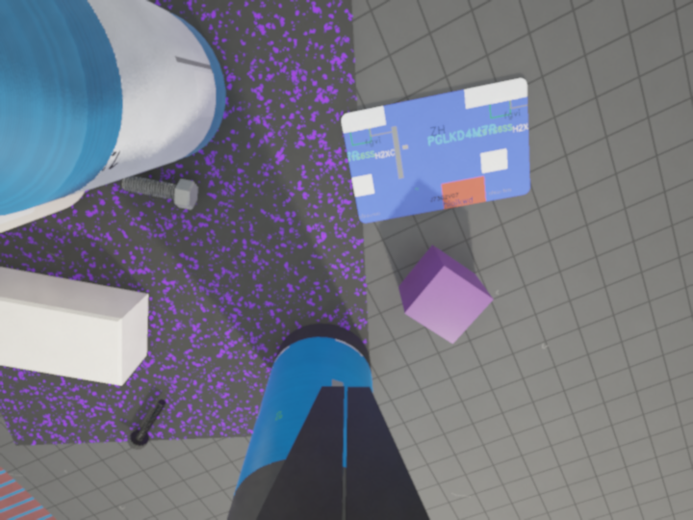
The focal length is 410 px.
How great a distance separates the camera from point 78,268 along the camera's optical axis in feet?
0.731

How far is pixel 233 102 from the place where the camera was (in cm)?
19.1

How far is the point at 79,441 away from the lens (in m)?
0.268

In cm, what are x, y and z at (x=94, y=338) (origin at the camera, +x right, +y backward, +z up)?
(-12.6, -20.3, -3.9)

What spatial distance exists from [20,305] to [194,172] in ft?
0.346

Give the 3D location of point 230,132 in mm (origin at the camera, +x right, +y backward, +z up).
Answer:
(-56, -196, 61)

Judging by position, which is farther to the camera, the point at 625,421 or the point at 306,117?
the point at 625,421

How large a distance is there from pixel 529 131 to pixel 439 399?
0.529ft

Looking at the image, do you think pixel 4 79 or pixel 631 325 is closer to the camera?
pixel 4 79

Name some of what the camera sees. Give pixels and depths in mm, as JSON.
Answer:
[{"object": "block", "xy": [71, 326], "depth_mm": 201}, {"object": "bolt", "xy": [165, 190], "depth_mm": 197}, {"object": "bottle", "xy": [292, 402], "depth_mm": 174}, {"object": "cube", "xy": [443, 295], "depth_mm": 193}, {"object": "card", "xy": [439, 151], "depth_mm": 197}]

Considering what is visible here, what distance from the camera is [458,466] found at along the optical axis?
0.272 metres

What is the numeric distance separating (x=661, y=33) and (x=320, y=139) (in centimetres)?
15.7

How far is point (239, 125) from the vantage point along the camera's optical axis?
0.195m

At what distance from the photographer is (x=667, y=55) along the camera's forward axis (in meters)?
0.182

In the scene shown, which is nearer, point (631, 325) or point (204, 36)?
point (204, 36)

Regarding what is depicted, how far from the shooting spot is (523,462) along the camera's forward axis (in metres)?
0.270

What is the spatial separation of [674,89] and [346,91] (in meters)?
0.151

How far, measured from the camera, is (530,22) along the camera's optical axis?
17.8 centimetres
